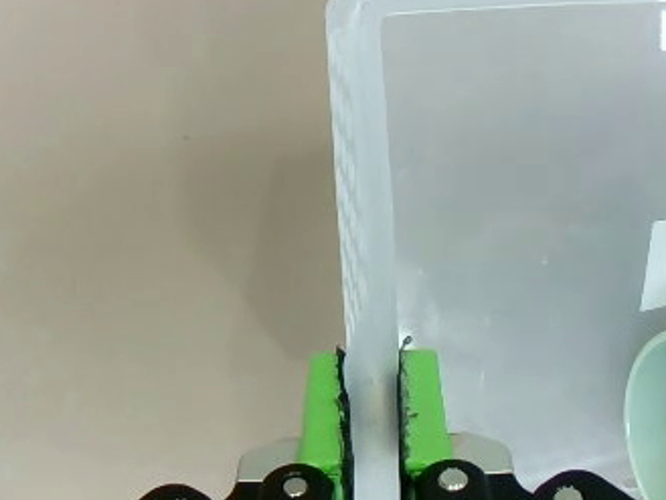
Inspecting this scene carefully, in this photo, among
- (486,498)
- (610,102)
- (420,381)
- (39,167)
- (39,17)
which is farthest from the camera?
(39,167)

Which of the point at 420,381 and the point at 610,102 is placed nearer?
the point at 420,381

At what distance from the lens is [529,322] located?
24.4 centimetres

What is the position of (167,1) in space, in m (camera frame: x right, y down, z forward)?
(-0.057, -0.084, 0.235)

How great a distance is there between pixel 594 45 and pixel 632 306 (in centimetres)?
9.7

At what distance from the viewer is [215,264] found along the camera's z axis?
0.908 ft

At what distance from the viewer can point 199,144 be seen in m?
0.256

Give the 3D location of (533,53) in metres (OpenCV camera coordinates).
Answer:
(0.059, -0.057, 0.205)

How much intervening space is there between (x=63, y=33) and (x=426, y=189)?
5.42 inches

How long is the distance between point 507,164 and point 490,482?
129 mm

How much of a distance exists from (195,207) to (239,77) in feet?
0.169

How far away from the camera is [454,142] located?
0.699 feet

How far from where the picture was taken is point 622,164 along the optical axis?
0.224 metres

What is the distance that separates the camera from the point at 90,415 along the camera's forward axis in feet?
1.016

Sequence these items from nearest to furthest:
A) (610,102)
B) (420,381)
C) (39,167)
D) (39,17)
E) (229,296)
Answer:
1. (420,381)
2. (610,102)
3. (39,17)
4. (39,167)
5. (229,296)

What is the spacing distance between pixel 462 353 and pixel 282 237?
79 mm

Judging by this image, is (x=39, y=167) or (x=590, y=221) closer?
(x=590, y=221)

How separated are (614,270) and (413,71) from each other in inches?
3.99

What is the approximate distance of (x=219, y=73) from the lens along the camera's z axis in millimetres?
246

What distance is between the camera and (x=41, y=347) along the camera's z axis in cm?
29.4

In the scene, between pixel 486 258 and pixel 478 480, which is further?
pixel 486 258

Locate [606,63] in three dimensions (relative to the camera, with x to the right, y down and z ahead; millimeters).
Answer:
(84, -57, 209)

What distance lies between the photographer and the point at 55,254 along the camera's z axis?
0.276 m
